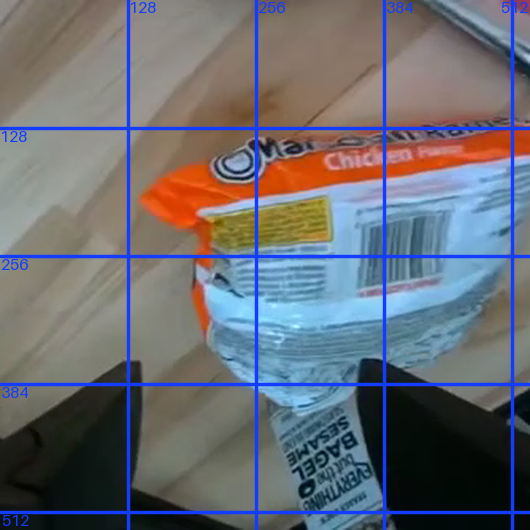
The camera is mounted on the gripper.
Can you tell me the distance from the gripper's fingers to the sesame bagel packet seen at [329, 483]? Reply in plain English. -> approx 12.0cm
